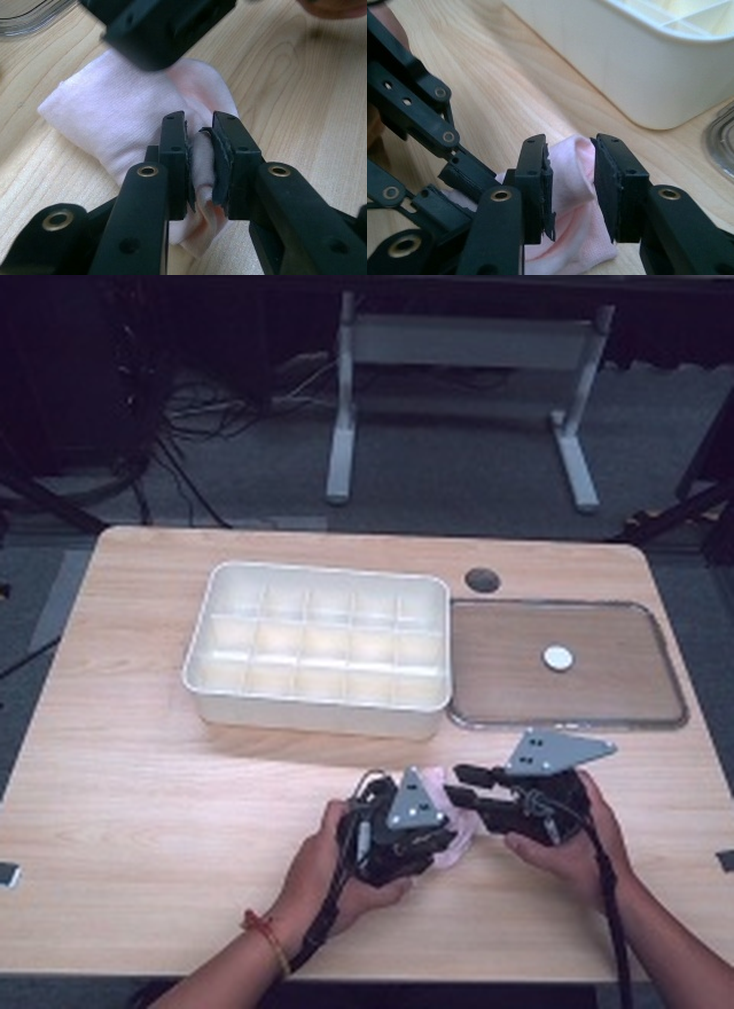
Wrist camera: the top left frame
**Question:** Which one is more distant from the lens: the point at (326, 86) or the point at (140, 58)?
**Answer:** the point at (326, 86)

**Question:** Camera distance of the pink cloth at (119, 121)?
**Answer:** 9.4 cm

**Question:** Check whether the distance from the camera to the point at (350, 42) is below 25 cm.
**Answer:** yes

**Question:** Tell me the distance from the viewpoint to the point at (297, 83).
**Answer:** 15.4 cm

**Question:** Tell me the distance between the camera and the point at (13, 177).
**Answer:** 11.5 cm

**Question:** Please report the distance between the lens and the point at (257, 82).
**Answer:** 15.3 cm

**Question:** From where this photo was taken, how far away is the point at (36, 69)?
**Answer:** 15.0 cm

